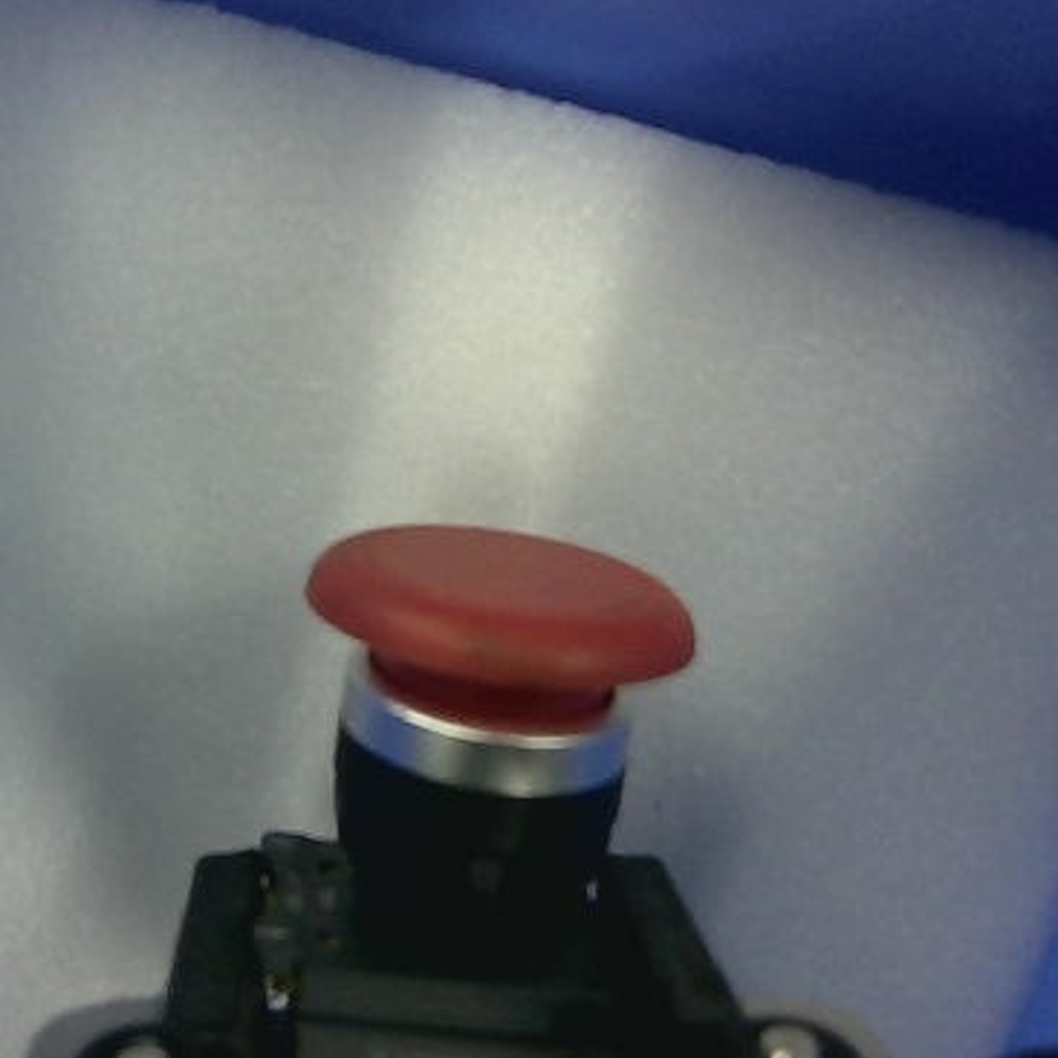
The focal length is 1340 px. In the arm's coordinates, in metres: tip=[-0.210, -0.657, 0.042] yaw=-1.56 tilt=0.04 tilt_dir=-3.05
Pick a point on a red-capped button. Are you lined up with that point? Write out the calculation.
Red-capped button: pixel (513, 628)
Where the gripper would land: (431, 947)
Offset right in the picture ≈ 0.005 m
Offset up in the picture ≈ 0.046 m
Picture right, in the arm's axes = (cos(yaw), sin(yaw)) = (cos(-1.56), sin(-1.56)) = (0.011, -1.000)
Picture up, in the arm's axes = (-sin(yaw), cos(yaw)) = (1.000, 0.011)
Move = offset right * picture right + offset up * picture up = 0.005 * (0.011, -1.000) + 0.046 * (1.000, 0.011) = (0.046, -0.004) m
New position = tip + move = (-0.210, -0.657) + (0.046, -0.004) = (-0.164, -0.661) m
Distance to move = sqrt(0.046^2 + (-0.004)^2) = 0.046 m
Lined up (within 0.02 m)? 0.046 >= 0.02, so no
